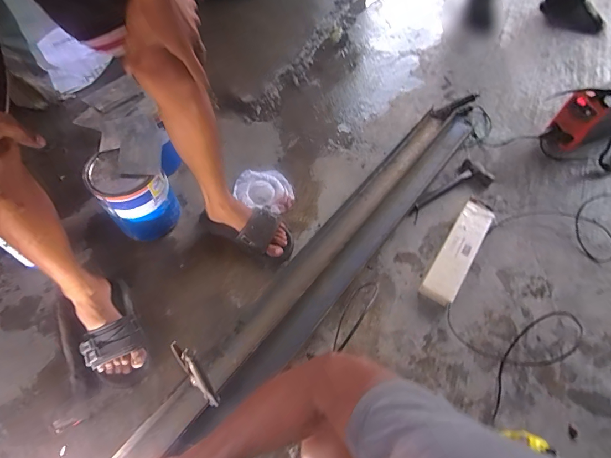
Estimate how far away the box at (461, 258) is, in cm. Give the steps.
Opposite edges: (482, 203), (433, 300)
Actual size: about 28.7 cm
Size in the image = sqrt((482 - 433)^2 + (300 - 203)^2) = 109 px
Focal length: about 360 px
Depth = focal length * actual size / size in the image = 360 * 28.7 / 109 = 94.8 cm
